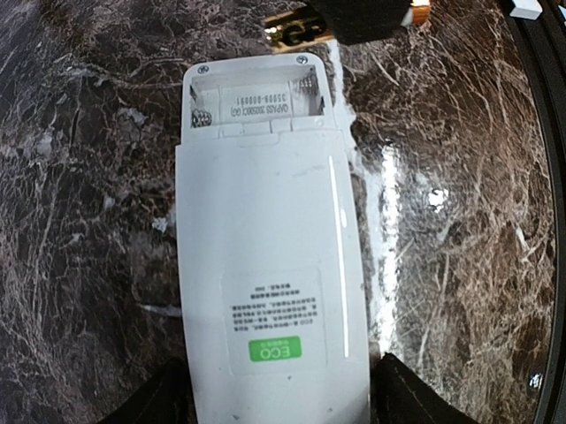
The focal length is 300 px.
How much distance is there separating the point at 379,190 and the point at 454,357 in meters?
0.072

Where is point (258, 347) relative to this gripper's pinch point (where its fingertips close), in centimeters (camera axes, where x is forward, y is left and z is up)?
(-1.2, 0.7, 1.6)

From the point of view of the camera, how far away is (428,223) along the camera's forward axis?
4.08 inches

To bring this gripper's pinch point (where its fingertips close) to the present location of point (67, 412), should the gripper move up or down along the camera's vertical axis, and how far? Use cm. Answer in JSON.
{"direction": "down", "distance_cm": 3.4}

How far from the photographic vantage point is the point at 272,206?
0.287ft

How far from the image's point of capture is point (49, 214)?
0.349 ft

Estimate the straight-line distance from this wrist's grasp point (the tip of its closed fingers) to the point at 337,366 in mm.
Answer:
22

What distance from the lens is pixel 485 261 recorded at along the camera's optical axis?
10.1 centimetres

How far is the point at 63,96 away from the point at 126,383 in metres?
0.134

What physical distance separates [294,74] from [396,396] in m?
0.109

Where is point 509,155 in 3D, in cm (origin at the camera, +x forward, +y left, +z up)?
(10.8, -10.7, 2.6)

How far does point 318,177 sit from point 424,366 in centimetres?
8.1

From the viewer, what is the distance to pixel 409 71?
11.5 cm

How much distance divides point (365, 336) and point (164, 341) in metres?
0.069

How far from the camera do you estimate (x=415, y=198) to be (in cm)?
10.5

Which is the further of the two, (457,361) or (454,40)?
(454,40)

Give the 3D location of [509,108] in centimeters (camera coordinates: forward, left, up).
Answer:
(11.2, -11.5, 5.2)

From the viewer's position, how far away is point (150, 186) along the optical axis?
107 mm

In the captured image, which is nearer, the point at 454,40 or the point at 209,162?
the point at 209,162

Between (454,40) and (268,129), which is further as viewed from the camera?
(454,40)

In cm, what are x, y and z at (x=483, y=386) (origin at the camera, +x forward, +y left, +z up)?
(9.2, -8.7, -7.3)

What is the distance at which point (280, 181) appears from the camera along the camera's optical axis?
8.9 centimetres

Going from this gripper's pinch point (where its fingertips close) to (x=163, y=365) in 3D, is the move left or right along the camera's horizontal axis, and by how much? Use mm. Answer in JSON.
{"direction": "left", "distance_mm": 44}

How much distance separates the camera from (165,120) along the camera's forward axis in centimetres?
11.2
